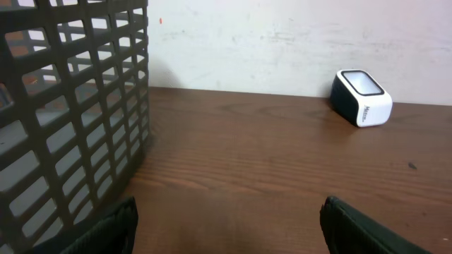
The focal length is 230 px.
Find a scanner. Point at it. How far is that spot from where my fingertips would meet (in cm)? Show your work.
Where the fingertips would meet: at (225, 207), depth ≈ 9.5 cm
Scanner: at (361, 98), depth ≈ 45.9 cm
Ahead = object depth - fingertip depth = 45.9 - 9.5 = 36.4 cm
Right of the fingertips ≈ 27.1 cm
Down from the fingertips ≈ -9.1 cm
Total distance = √(ahead² + right² + down²) = √(36.4² + 27.1² + (-9.1)²) = 46.3 cm
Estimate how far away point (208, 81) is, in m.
0.61
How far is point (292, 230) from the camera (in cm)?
27.2
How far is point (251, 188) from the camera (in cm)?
32.7
